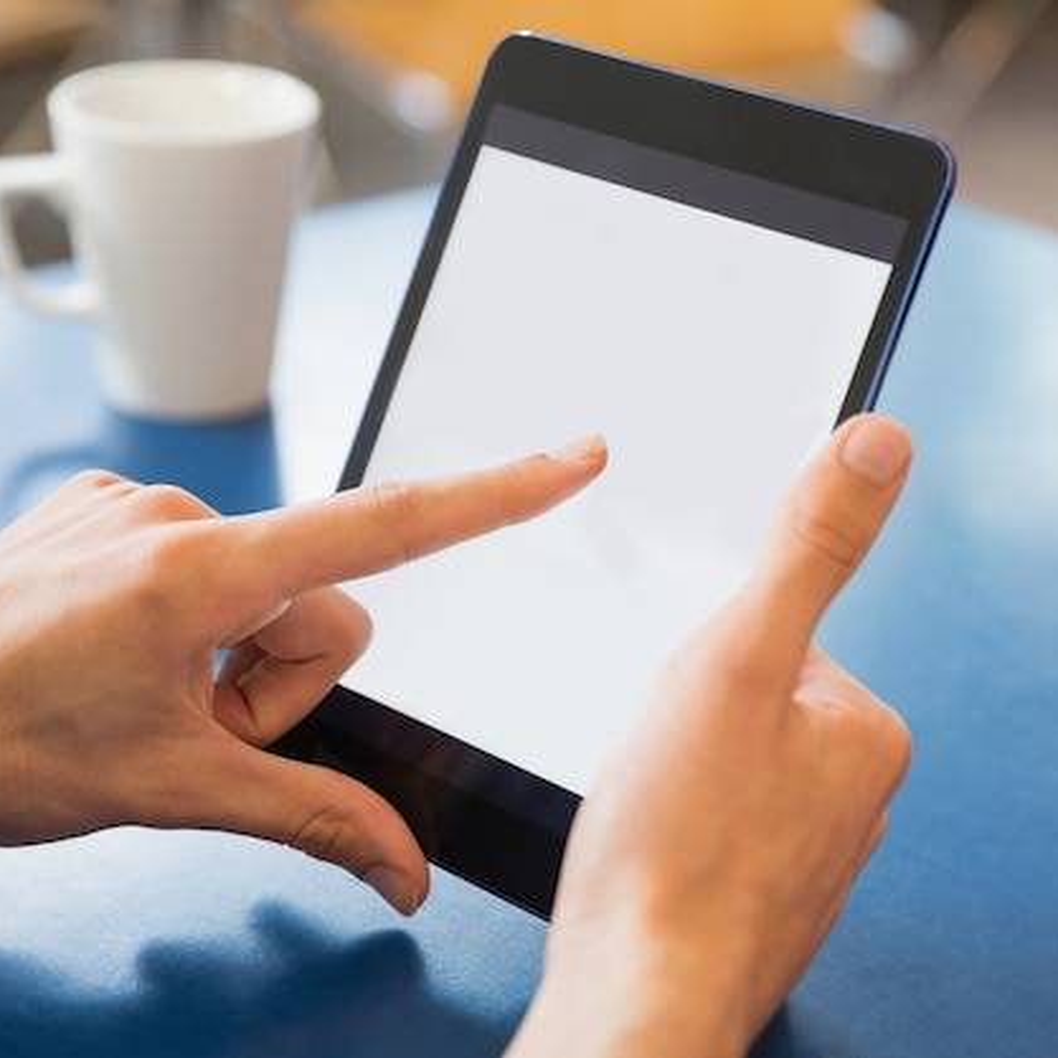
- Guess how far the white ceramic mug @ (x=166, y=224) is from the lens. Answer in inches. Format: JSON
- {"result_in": 33}
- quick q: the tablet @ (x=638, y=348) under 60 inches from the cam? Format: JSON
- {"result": true}
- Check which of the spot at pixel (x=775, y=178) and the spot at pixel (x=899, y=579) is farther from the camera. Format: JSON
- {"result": "spot at pixel (x=899, y=579)"}
